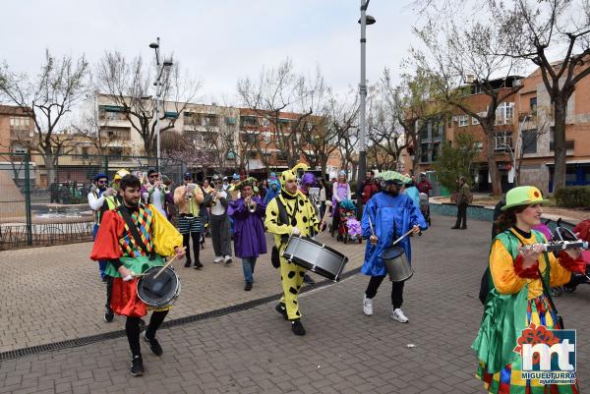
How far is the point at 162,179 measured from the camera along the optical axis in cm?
1074

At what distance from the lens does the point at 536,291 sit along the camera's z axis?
2.82m

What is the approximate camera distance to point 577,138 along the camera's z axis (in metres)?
39.5

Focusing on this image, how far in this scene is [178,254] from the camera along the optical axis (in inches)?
166

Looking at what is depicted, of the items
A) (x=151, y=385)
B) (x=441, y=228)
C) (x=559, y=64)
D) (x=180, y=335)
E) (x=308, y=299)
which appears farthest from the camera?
(x=559, y=64)

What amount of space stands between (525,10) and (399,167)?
8791mm

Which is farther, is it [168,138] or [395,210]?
[168,138]

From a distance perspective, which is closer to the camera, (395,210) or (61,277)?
(395,210)

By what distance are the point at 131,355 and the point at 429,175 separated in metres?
37.1

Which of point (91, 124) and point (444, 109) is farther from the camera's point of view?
point (91, 124)

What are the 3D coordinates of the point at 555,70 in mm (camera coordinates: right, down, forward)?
(18552, -9048, 32500)

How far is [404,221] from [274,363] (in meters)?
2.30

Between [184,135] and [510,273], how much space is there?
4551 cm

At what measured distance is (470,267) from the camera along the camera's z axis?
897 centimetres

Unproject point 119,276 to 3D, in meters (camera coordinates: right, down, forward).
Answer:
(-1.57, 0.71, 4.07)

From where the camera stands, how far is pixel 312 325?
18.5 ft

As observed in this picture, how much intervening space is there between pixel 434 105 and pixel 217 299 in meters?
28.4

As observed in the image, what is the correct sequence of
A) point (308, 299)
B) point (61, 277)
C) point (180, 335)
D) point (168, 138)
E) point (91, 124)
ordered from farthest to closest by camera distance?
point (168, 138), point (91, 124), point (61, 277), point (308, 299), point (180, 335)

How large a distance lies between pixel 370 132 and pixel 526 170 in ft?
56.8

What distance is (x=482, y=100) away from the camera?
164 feet

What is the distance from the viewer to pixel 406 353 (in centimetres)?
469

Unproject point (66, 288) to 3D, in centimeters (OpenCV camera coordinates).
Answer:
(-380, 152, 757)

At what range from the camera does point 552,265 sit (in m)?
2.95
